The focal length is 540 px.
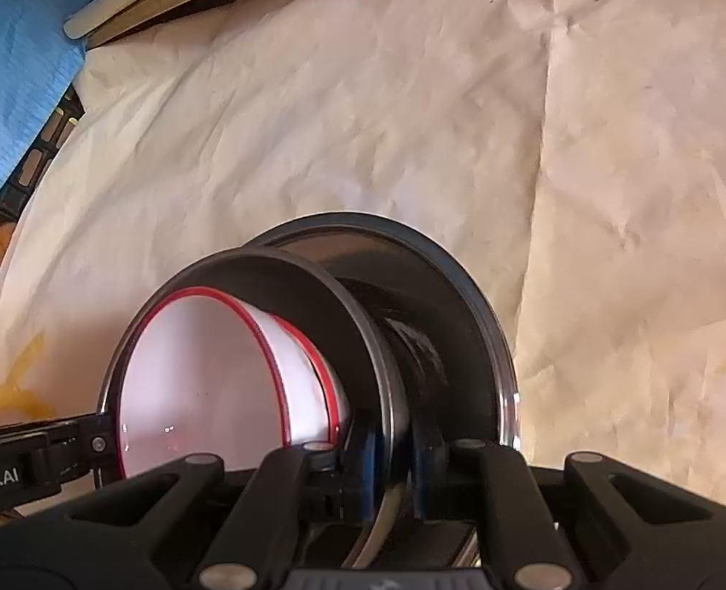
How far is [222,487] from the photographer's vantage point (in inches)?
3.44

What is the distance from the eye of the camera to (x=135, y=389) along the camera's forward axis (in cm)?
16.5

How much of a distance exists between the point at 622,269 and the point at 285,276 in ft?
0.382

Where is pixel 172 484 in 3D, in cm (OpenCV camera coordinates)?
(-3.2, 3.2, 8.3)

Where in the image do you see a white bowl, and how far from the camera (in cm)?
(206, 391), 16.5 cm

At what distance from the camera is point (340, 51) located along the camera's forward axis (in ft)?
0.965

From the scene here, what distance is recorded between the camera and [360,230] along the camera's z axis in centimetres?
17.7

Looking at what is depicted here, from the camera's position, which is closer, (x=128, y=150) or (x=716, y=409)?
(x=716, y=409)

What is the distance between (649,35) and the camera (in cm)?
19.8

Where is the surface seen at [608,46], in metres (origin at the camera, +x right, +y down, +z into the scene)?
(0.110, -0.113, 0.207)

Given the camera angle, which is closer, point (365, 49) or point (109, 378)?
point (109, 378)

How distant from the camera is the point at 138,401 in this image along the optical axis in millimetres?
165

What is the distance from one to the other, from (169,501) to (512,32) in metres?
0.250

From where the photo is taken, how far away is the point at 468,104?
0.773ft

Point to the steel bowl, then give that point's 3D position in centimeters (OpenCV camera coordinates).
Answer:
(264,275), at (-2.9, -0.6, 15.7)

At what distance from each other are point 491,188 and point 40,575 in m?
0.204

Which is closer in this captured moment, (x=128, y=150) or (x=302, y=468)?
(x=302, y=468)

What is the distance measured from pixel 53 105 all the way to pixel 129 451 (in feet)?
1.178

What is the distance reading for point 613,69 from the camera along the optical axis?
20.3 centimetres
